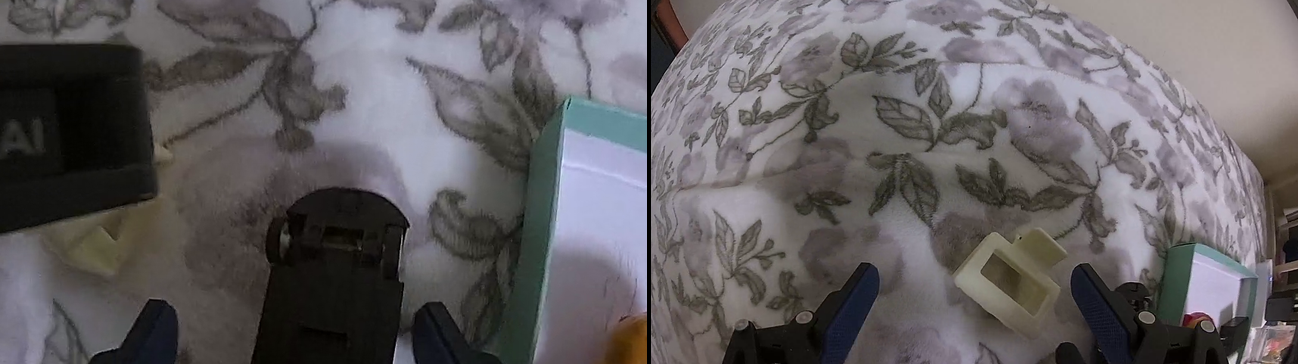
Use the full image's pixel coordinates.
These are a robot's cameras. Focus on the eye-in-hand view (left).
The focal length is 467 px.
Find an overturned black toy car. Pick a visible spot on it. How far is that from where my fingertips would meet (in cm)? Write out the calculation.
Where the fingertips would meet: at (295, 313), depth: about 12.9 cm
Overturned black toy car: at (321, 345), depth: about 10.5 cm
Forward = object depth - fingertip depth = 10.5 - 12.9 = -2.4 cm
Right of the fingertips: about 0.6 cm
Down from the fingertips: about 0.1 cm
Distance = sqrt(forward^2 + right^2 + down^2) = sqrt((-2.4)^2 + 0.6^2 + 0.1^2) = 2.5 cm
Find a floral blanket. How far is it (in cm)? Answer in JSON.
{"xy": [359, 15], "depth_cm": 17.0}
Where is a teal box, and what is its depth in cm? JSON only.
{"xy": [541, 228], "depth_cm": 11.0}
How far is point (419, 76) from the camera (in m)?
0.16
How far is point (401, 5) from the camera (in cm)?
17.0
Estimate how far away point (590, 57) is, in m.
0.15
